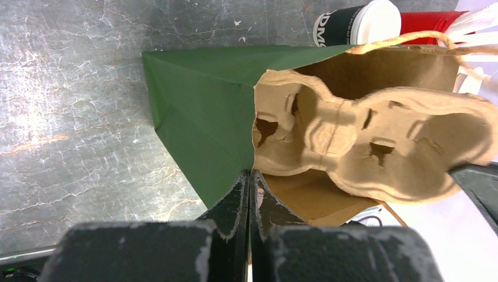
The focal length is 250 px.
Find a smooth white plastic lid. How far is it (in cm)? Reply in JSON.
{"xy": [376, 26], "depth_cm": 36.2}
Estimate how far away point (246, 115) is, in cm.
13.1
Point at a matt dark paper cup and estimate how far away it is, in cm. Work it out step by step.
Position in the image: (360, 24)
Endpoints: (313, 32), (399, 15)
Apparent size = √((399 − 313)² + (32 − 15)²) = 88 px
Physical size ≈ 13.2 cm
Depth = focal length × physical size ÷ apparent size = 250 × 13.2 ÷ 88 = 37.5 cm
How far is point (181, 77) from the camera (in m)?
0.214
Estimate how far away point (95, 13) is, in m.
0.288
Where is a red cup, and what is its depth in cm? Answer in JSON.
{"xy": [417, 20], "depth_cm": 43.1}
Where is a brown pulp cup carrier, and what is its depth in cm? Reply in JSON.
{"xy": [386, 140], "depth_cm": 22.2}
